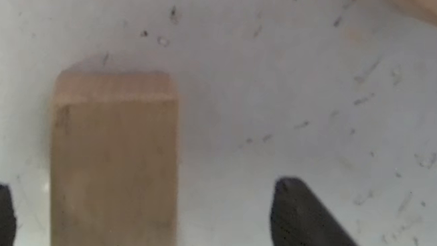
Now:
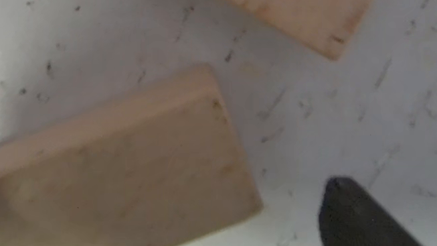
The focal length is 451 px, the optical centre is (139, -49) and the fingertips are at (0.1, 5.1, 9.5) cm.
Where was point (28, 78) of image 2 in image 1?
[152, 21]
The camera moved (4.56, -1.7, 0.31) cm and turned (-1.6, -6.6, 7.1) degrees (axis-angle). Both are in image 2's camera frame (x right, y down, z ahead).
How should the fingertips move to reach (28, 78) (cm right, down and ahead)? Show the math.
Same point in image 1: (152, 21)
Lens distortion: small
With the camera's turn undone = (152, 21) rotated by (1.6, 6.6, -7.1) degrees = (212, 3)
Parallax in x = 212 - 28 = 184 px
Pixels from centre = 212 - 139 = 73 px
Depth = (focal length · move right - pixels from centre · move ahead) / parallax = (451 · 4.56 - 73 · 0.31) / 184 = (2056.56 - 22.63) / 184 = 2033.93 / 184 = 11.1 cm
Right of the camera ≈ -2.7 cm
Down from the camera ≈ 2.9 cm
From the fingertips = (right, down, depth) - fingertips = (-2.7, 2.9, 11.1) - (0.1, 5.1, 9.5) = (-2.8, -2.2, 1.6) cm
Would closing now pinch that exact spot? no
